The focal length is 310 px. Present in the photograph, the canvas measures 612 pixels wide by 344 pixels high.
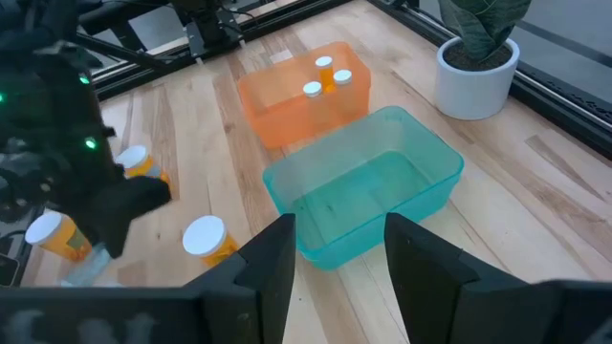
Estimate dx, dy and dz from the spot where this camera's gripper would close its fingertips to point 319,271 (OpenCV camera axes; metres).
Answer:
(0.001, 0.086, 0.225)

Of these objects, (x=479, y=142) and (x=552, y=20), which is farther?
(x=552, y=20)

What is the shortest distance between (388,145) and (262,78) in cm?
24.3

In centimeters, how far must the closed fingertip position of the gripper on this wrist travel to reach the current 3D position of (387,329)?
22.2

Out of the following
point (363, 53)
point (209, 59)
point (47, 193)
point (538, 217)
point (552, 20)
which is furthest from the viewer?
point (552, 20)

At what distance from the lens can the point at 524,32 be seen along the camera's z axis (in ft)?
6.75

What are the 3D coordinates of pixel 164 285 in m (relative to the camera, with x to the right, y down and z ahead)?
(-0.171, 0.131, 0.366)

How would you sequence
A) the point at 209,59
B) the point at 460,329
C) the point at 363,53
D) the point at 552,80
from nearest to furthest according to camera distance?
1. the point at 460,329
2. the point at 552,80
3. the point at 363,53
4. the point at 209,59

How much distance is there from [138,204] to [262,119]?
0.21 meters

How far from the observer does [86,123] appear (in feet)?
0.93

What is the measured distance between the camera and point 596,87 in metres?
1.60

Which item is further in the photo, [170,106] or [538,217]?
[170,106]

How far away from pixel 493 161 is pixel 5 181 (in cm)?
48.0

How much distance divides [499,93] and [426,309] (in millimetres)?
409

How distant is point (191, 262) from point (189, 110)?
33.5 cm

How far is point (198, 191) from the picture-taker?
45.3 centimetres

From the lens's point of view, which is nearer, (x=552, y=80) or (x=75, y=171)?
(x=75, y=171)

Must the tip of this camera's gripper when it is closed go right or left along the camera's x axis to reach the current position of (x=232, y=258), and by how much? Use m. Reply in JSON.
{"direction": "left", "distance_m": 0.028}

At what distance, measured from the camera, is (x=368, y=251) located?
33.5 centimetres

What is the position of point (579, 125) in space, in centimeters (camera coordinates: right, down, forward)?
(31.6, -5.8, 35.9)

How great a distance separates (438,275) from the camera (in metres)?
0.07

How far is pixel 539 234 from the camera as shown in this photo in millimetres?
306

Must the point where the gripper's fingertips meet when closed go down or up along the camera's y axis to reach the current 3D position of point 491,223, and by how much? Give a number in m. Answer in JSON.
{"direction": "down", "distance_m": 0.032}

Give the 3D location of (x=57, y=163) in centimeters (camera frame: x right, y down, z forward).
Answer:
(-22.1, -1.0, 27.0)

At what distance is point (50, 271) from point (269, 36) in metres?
0.61

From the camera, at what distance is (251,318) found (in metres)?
0.06

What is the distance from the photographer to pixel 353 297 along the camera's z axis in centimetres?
30.8
